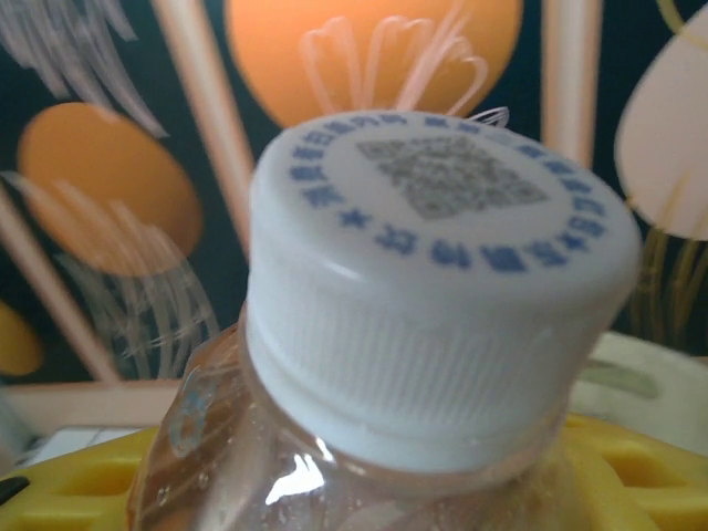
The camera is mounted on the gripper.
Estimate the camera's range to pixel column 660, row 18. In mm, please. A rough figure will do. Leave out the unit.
365
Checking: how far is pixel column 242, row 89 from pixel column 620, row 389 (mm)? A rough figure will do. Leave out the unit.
446
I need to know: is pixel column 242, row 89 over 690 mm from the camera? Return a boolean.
false
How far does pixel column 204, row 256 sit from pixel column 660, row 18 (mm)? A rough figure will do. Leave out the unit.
531
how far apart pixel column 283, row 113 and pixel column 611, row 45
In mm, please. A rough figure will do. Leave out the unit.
310
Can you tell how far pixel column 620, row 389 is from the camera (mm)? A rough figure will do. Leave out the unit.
353
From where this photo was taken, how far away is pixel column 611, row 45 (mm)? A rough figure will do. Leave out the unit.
380
